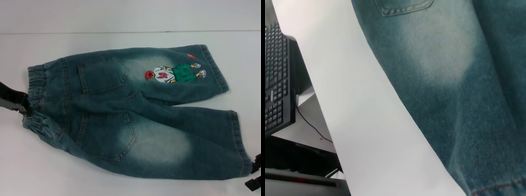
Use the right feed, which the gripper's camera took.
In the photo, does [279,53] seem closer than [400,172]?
No

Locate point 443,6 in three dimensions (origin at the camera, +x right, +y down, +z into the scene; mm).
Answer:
(54, -110, 297)

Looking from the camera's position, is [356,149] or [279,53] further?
[279,53]

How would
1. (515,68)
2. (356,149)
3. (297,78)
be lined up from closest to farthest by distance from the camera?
(515,68), (356,149), (297,78)

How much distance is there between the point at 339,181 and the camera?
70.7 cm

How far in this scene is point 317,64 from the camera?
1.251 ft

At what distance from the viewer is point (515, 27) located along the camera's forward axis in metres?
0.242

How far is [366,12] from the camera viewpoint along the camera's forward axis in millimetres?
352

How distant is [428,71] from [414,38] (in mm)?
54

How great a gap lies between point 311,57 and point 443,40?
8.77 inches

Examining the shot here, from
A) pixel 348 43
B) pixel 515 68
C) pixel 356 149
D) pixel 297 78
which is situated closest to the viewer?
pixel 515 68

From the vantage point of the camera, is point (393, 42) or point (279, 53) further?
point (279, 53)

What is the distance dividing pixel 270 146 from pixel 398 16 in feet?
2.030

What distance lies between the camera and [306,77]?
71.9 cm

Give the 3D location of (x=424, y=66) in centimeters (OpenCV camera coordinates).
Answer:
(3.0, -3.6, 27.5)

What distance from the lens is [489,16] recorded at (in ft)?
0.845

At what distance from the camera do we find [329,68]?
0.366 metres

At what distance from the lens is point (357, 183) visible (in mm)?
273

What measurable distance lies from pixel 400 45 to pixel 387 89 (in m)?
0.057

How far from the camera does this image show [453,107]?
0.236 meters

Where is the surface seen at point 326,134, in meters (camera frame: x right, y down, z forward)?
(-0.235, 0.117, 0.815)

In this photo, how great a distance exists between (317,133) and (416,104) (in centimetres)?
61.0

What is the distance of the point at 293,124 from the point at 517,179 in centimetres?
66.8
